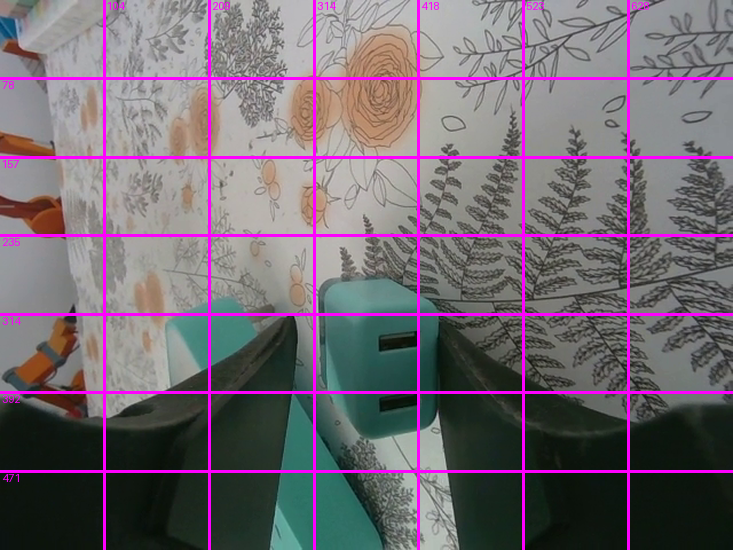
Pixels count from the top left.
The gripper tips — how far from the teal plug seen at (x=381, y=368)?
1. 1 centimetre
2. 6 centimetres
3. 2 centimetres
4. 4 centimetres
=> 3
